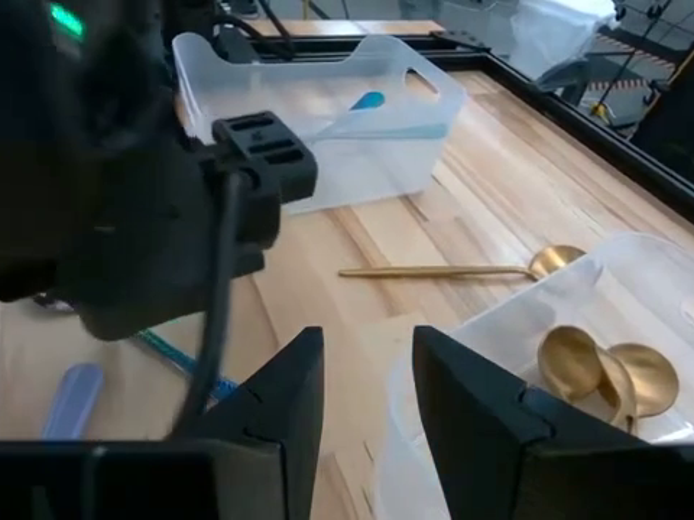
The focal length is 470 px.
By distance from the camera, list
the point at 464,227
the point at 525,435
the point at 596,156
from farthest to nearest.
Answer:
the point at 596,156
the point at 464,227
the point at 525,435

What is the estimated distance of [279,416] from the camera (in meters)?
0.063

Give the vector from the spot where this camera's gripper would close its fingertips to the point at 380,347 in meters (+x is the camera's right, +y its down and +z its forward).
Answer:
(0.013, 0.031, 0.162)

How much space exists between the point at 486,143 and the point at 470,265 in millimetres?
188

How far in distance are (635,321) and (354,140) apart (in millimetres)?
226

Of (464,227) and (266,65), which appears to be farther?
(266,65)

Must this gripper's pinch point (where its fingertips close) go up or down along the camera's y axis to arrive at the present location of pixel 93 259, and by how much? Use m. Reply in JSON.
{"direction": "up", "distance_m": 0.019}

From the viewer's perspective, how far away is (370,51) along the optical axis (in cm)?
43.5

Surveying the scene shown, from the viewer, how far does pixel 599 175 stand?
459 millimetres

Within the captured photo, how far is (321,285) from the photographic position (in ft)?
0.982

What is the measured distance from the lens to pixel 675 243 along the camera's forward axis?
1.301ft

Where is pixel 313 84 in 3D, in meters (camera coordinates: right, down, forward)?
(-0.035, -0.178, 0.477)

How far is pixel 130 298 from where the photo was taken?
0.136 m

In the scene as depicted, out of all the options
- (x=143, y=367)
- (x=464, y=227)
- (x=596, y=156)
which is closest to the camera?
(x=143, y=367)

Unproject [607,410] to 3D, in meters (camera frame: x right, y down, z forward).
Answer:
(0.138, 0.080, 0.252)

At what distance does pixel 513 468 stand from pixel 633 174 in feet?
1.590

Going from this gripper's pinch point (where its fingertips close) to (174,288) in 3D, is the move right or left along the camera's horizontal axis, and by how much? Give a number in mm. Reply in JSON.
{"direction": "left", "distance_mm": 59}

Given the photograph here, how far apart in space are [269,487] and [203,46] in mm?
437

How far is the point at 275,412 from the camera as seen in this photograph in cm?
6.5

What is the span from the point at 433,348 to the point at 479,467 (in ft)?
0.082

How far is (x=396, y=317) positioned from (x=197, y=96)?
0.914 feet

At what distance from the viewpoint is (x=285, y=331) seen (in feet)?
0.880

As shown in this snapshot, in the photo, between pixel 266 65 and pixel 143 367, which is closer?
pixel 143 367

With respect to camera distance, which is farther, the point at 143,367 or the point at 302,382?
the point at 143,367

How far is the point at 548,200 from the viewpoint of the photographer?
16.28 inches

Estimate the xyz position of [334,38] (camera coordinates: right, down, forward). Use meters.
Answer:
(-0.016, -0.274, 0.580)

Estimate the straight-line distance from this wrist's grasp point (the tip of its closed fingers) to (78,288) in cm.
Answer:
8.8
